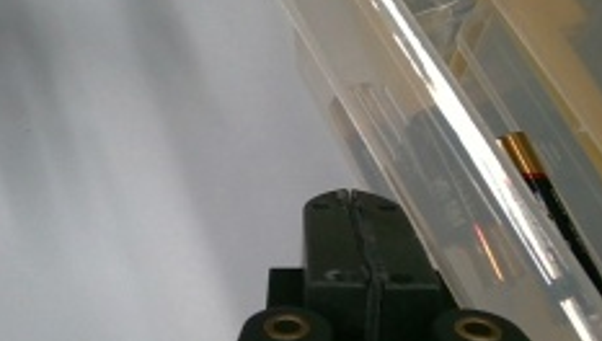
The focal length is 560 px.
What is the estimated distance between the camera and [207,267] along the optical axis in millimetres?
272

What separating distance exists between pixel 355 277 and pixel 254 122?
0.22 meters

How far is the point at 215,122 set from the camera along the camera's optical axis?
0.985ft

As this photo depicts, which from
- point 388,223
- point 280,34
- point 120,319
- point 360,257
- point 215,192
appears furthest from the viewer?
point 280,34

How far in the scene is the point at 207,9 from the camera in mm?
326

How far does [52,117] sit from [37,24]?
0.201 ft

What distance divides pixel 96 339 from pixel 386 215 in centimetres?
19.5

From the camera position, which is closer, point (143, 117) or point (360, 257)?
point (360, 257)

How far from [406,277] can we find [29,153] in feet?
0.87

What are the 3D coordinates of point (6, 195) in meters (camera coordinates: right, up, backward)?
(-0.152, -0.013, -0.286)

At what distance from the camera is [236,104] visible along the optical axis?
11.99 inches

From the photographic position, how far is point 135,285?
26.9 centimetres

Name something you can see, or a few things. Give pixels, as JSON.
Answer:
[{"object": "clear drawer", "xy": [417, 78]}]

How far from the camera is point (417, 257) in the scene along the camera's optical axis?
3.58 inches

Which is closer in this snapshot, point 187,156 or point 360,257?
point 360,257

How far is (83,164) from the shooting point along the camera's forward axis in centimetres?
29.2

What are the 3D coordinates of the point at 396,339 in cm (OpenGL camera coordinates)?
(1.4, -2.5, -8.2)

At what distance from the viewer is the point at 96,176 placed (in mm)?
289
